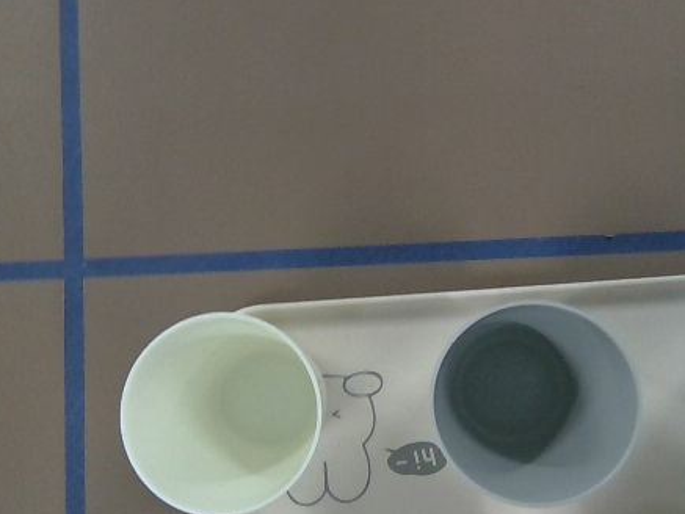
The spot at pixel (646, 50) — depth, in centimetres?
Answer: The spot at pixel (646, 50) is at a depth of 35.8 centimetres.
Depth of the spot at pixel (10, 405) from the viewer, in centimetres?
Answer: The spot at pixel (10, 405) appears at a camera distance of 37.1 centimetres.
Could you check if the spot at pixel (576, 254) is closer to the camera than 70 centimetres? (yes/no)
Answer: yes
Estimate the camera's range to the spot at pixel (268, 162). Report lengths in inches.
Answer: The depth of the spot at pixel (268, 162) is 14.7 inches.
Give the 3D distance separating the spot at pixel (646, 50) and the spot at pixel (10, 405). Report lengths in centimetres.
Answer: Taking depth into account, the spot at pixel (646, 50) and the spot at pixel (10, 405) are 36.2 centimetres apart.
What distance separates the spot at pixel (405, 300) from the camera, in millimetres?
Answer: The spot at pixel (405, 300) appears at a camera distance of 346 millimetres.
